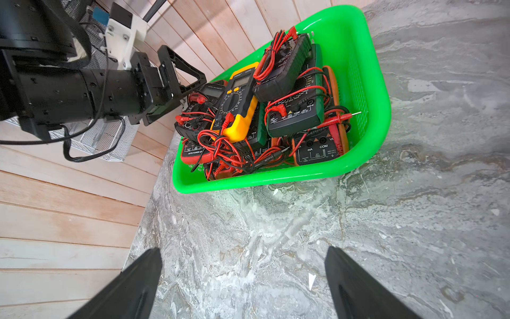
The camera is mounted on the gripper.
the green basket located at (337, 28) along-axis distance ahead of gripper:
0.28 metres
